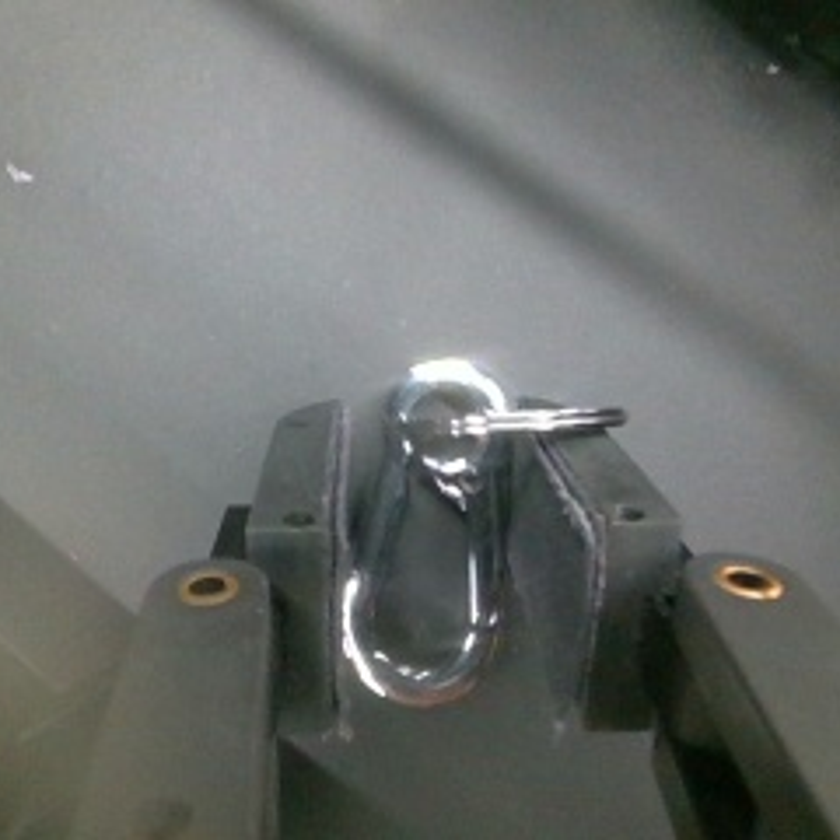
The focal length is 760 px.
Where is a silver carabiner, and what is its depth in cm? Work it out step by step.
Location: (449, 421)
Edge pixels: (357, 673), (508, 409)
Span in pixels = sqrt((508 - 357)^2 + (673 - 409)^2) = 304 px
Actual span: about 3.8 cm
Distance = focal length * actual span / span in pixels = 760 * 3.8 / 304 = 9.5 cm
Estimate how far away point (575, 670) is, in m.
0.077
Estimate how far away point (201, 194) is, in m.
0.119
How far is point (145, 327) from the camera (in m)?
0.118
